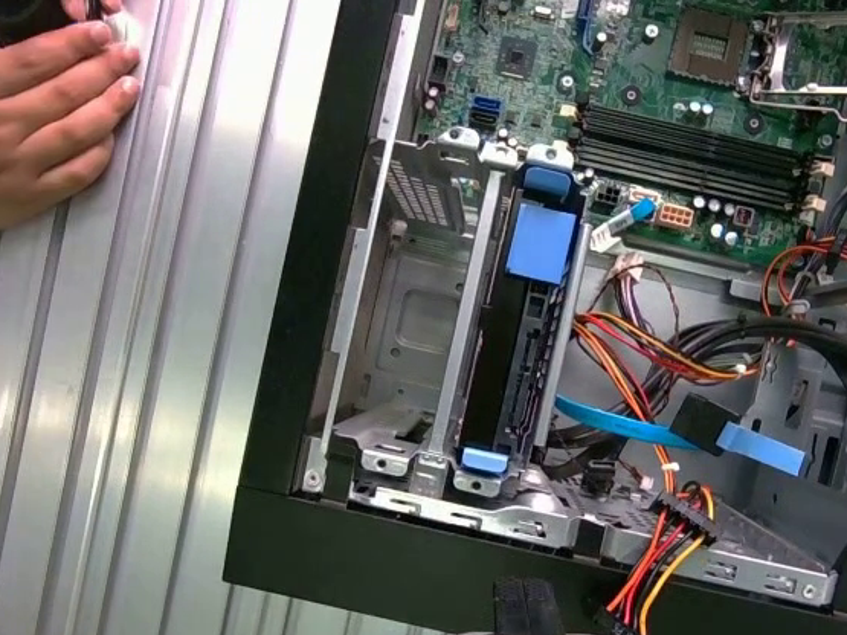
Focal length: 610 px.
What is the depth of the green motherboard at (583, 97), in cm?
36.2
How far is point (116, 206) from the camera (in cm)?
38.0
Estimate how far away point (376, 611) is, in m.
0.212
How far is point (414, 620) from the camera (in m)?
0.212
